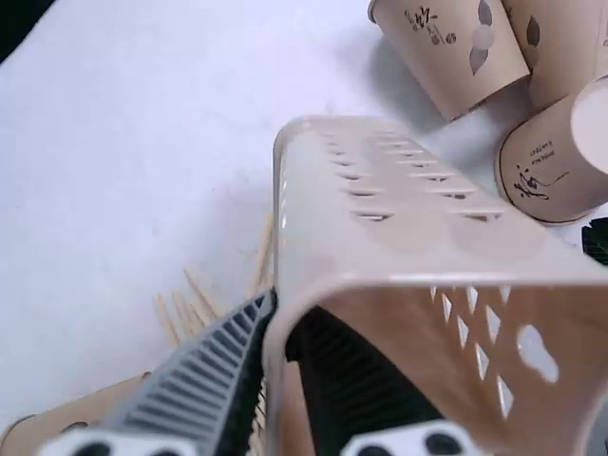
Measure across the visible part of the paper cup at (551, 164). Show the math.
Actual span ≈ 6.9 cm
Edges: (551, 106), (551, 222)
Span in the image = 222 - 106 = 116 px
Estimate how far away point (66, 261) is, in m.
0.334
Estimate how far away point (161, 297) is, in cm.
31.7
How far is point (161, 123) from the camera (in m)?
0.335
